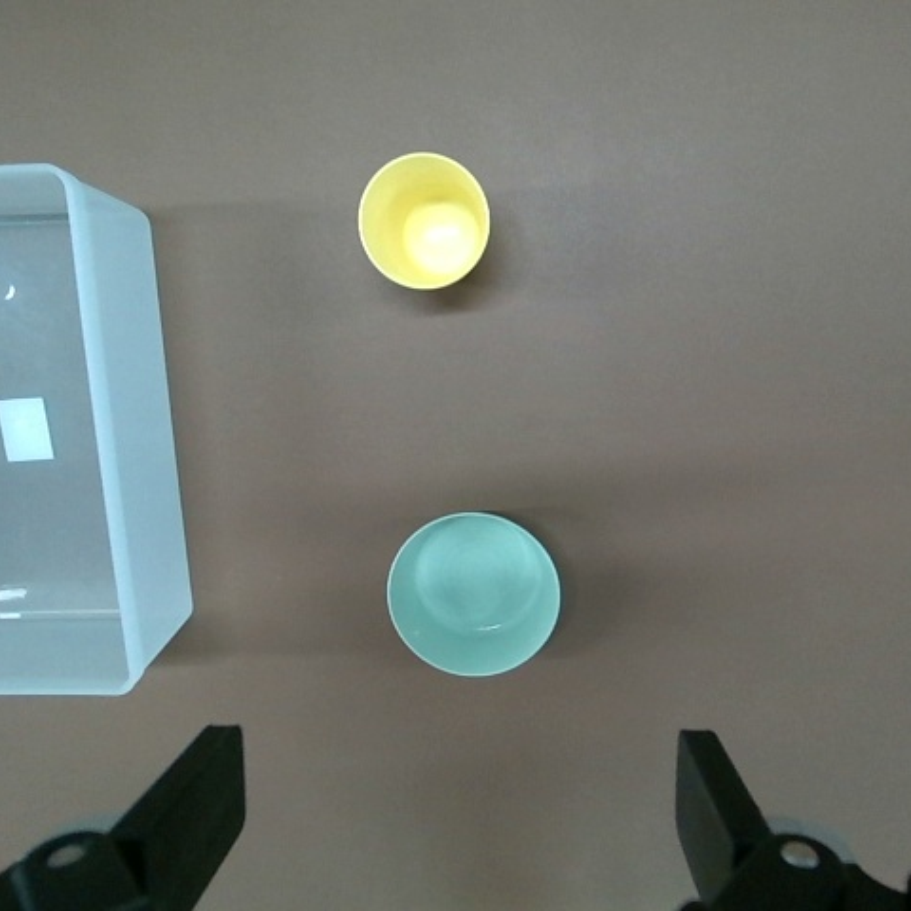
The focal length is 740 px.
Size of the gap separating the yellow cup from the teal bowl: 16 cm
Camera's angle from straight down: 13°
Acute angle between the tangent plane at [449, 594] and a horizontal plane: 4°
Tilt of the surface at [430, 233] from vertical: 88°
